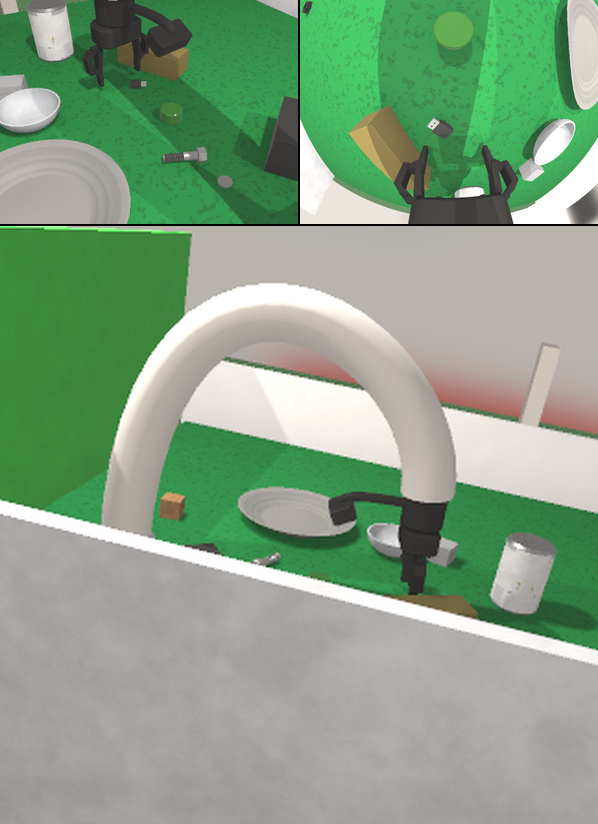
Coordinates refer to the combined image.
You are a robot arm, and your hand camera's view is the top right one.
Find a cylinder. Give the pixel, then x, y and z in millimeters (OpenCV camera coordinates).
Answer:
(453, 30), at (4, -66, 79)

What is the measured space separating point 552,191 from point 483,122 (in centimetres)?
71.6

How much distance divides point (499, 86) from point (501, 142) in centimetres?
8.9

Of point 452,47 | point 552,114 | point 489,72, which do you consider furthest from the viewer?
point 552,114

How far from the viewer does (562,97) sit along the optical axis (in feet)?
0.398

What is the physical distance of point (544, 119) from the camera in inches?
5.56

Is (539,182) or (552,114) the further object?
(539,182)

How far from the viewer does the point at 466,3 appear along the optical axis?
0.079 m

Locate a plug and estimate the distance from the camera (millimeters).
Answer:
[440,128], 137 millimeters

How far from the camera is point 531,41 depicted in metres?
0.092

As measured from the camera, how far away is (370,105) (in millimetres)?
134

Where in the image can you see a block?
[387, 144]

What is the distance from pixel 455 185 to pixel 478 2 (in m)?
0.314

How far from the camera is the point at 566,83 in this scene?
110mm

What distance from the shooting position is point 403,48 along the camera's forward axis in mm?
103

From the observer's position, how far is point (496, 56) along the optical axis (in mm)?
105

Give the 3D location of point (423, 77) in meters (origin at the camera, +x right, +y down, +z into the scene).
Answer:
(-0.027, -0.036, 0.118)

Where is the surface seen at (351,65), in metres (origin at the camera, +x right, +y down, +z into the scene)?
(-0.127, -0.060, 0.107)

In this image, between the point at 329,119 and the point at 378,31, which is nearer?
the point at 378,31

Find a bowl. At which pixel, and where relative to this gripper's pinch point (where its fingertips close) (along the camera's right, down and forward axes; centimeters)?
(553, 141), offset (19.6, 0.8, 0.9)

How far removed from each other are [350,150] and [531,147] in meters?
0.379
